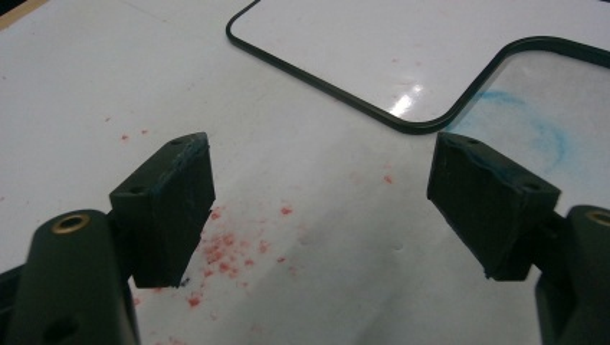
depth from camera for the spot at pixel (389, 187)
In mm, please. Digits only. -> 131
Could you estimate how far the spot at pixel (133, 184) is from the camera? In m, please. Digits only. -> 0.077
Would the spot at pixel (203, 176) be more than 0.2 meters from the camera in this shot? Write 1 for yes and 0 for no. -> 0
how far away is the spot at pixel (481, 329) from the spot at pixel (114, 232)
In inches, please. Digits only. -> 4.4
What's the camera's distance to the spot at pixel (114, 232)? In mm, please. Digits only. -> 74
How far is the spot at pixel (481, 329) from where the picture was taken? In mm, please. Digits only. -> 100
